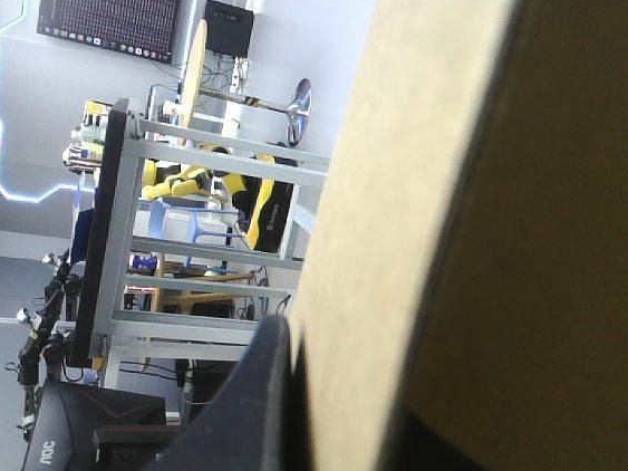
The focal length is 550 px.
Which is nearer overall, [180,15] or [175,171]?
[175,171]

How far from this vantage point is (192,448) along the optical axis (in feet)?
0.236

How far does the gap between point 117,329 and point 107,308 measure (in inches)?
3.29

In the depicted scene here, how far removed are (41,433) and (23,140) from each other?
17.616 feet

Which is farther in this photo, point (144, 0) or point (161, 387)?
point (144, 0)

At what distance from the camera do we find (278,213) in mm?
3428

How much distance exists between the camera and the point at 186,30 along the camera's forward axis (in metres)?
6.004

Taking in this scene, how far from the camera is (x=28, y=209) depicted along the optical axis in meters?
6.331

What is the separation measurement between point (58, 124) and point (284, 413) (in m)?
6.797

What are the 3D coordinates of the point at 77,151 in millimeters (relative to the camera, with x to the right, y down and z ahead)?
(-1303, -465, 3004)

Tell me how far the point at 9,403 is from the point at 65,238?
2.754 meters

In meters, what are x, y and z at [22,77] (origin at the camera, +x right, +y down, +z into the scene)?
(-3.142, -1.708, 5.854)

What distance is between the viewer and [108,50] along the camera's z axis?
600.6cm

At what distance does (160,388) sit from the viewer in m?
2.916

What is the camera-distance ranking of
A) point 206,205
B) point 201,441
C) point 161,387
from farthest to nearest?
point 206,205 > point 161,387 > point 201,441

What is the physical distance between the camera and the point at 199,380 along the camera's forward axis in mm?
2583

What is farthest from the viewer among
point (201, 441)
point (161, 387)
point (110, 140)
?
point (161, 387)

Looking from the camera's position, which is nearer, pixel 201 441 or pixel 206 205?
pixel 201 441

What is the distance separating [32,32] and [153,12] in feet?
4.172

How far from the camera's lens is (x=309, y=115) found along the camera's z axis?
3.444 meters

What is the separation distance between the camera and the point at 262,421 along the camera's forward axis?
78 mm

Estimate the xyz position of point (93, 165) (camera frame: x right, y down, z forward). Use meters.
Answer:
(-1.176, -0.372, 2.904)

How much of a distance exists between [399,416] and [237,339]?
6.615 feet
